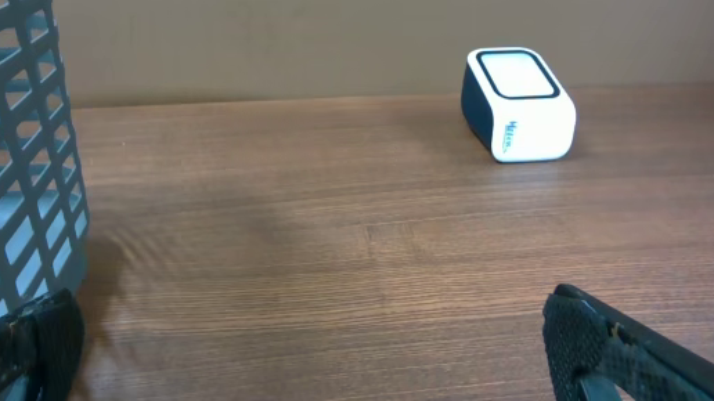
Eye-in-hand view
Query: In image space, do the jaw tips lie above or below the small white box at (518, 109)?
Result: below
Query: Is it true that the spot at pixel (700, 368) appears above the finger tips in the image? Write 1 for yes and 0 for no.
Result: 0
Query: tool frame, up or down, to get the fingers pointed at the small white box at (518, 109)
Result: down
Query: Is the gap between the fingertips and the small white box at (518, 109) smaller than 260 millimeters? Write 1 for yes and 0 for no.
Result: 0
